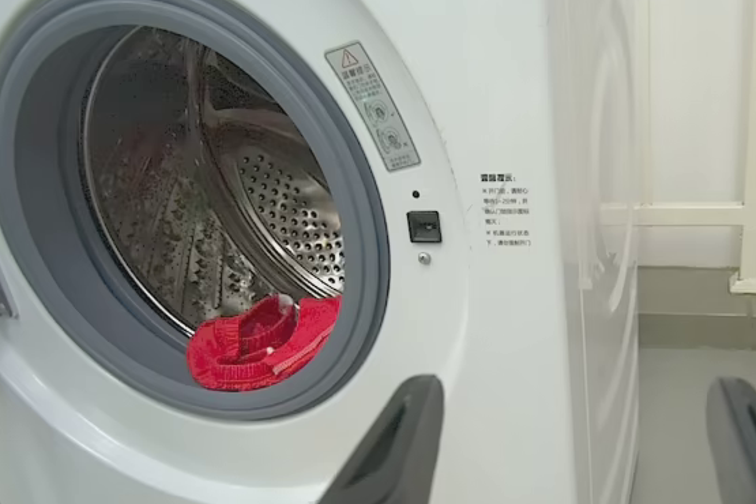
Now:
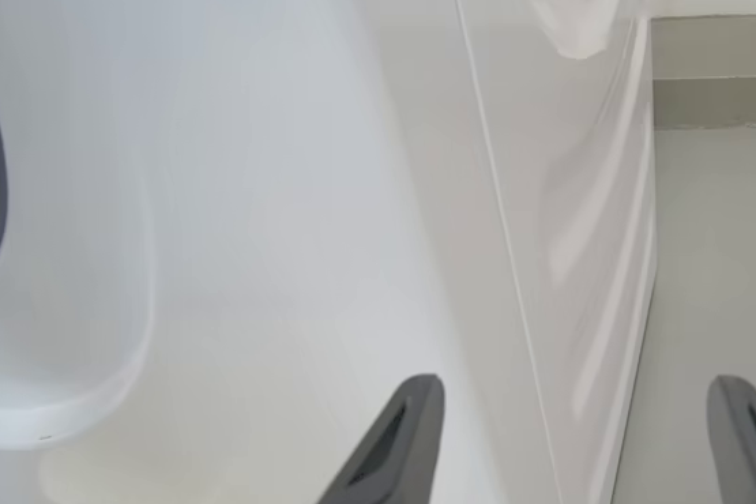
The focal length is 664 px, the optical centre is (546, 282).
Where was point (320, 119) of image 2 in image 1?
[540, 347]
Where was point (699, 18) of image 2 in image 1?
[668, 270]
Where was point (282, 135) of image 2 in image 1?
[523, 352]
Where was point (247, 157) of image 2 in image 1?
[506, 358]
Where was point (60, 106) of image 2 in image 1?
[416, 334]
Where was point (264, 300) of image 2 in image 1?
[490, 416]
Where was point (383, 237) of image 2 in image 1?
[550, 389]
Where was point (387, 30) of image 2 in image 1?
[564, 321]
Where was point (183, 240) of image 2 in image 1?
[464, 389]
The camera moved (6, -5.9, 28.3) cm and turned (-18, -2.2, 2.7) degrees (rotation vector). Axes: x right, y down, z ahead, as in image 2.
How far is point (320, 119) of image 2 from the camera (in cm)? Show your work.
Same point in image 1: (540, 347)
Lens distortion: small
Without the rotation = (540, 347) rotated by (18, 2.2, -2.7) degrees = (564, 136)
Disparity in x = 564 - 320 = 244 px
Pixels from centre = 564 - 546 = 18 px
Depth = (focal length × move right - pixels from centre × move ahead) / disparity = (664 × 6 - 18 × 28.3) / 244 = (3984 - 509.4) / 244 = 3474.6 / 244 = 14.2 cm
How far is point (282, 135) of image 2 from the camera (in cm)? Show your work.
Same point in image 1: (523, 352)
Lens distortion: small
Without the rotation = (523, 352) rotated by (18, 2.2, -2.7) degrees = (547, 142)
Disparity in x = 547 - 282 = 265 px
Pixels from centre = 547 - 546 = 1 px
Depth = (focal length × move right - pixels from centre × move ahead) / disparity = (664 × 6 - 1 × 28.3) / 265 = (3984 - 28.3) / 265 = 3955.7 / 265 = 14.9 cm
